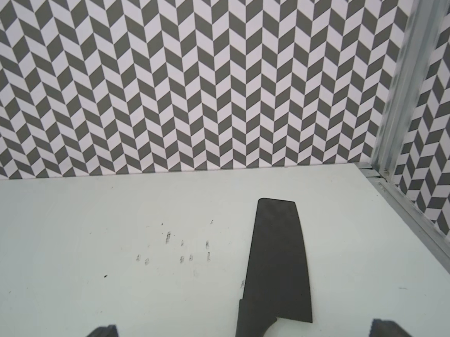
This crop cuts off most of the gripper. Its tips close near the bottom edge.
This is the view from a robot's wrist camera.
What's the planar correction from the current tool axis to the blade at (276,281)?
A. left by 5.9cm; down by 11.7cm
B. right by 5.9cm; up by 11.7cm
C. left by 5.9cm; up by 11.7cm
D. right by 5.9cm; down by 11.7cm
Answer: D
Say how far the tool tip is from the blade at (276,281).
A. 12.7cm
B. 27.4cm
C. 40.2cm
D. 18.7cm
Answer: D
